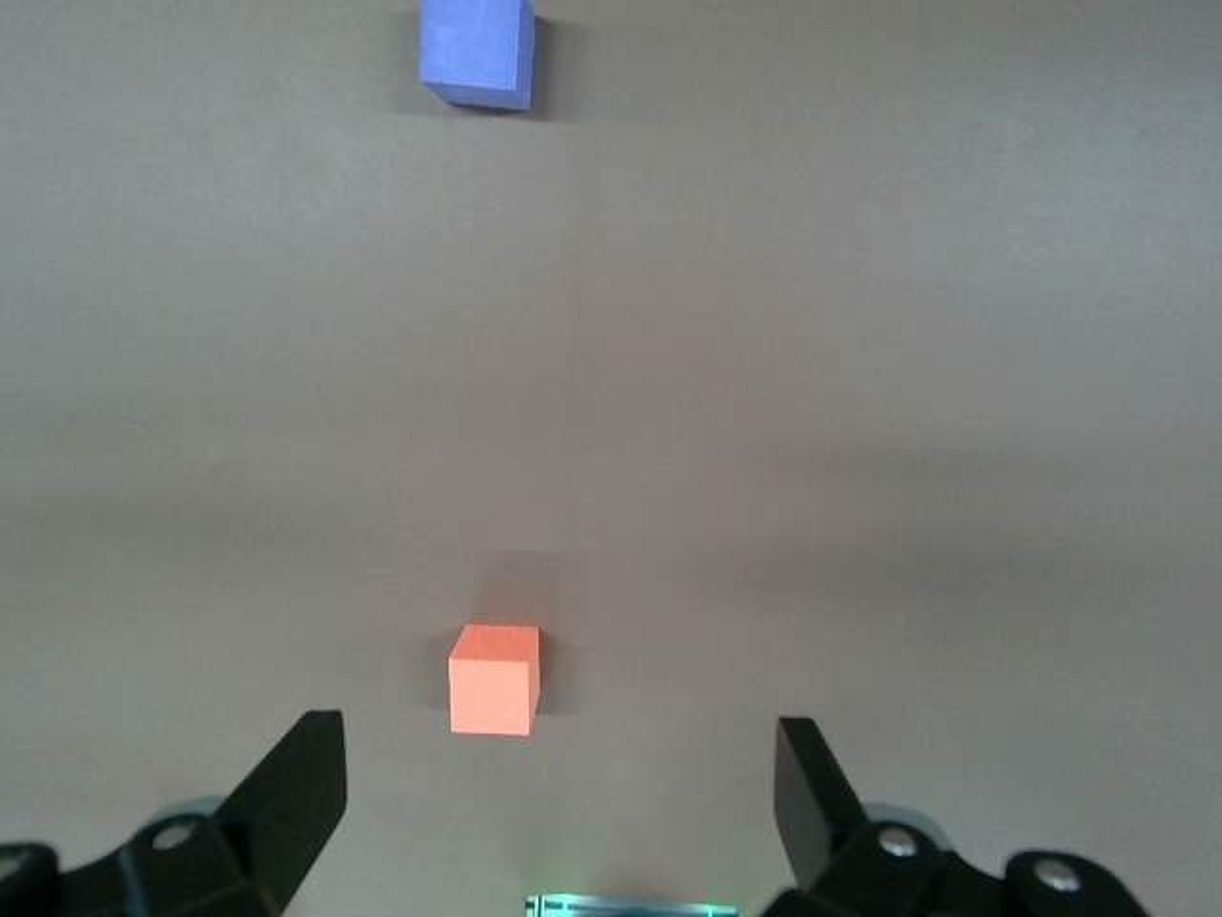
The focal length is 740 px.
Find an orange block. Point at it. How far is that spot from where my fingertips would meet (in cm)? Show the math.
Where the fingertips would meet: pixel (567, 730), depth ≈ 16.4 cm
Orange block: pixel (493, 660), depth ≈ 55.7 cm
Ahead = object depth - fingertip depth = 55.7 - 16.4 = 39.3 cm
Right of the fingertips ≈ -8.1 cm
Down from the fingertips ≈ 9.0 cm
Total distance = √(ahead² + right² + down²) = √(39.3² + (-8.1)² + 9.0²) = 41.1 cm
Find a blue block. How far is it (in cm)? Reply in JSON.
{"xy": [478, 42], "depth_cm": 43.7}
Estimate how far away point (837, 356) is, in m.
0.543
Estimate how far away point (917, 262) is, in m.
0.524
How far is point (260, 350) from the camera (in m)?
0.552
